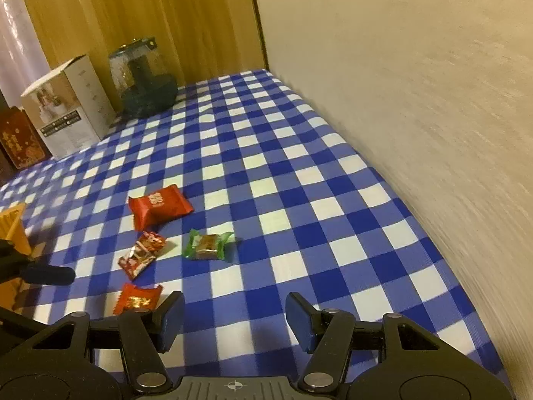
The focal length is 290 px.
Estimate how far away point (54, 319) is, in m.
0.25
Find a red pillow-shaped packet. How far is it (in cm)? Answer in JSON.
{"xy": [155, 208], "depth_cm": 29.7}
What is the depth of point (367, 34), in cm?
21.0
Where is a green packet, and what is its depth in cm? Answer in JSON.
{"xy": [208, 246], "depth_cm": 25.6}
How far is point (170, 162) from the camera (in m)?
0.40
